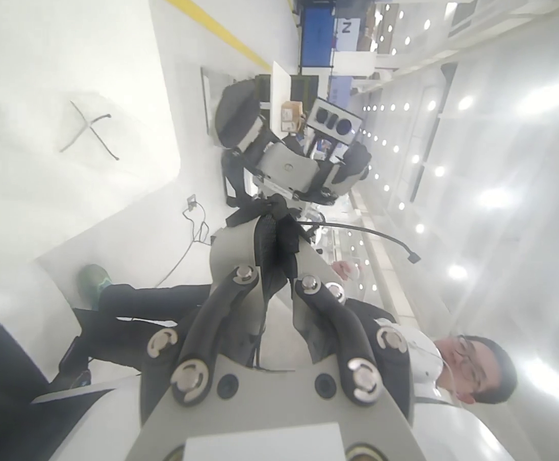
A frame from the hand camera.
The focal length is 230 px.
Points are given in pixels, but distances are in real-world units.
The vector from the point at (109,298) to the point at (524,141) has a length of 5.33 m.
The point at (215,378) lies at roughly 0.06 m from the camera.
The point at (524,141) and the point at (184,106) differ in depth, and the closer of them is the point at (184,106).
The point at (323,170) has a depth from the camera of 0.21 m.
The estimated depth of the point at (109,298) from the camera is 1.06 m.
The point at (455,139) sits 4.54 m from the camera.
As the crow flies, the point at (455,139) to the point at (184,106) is 5.27 m.
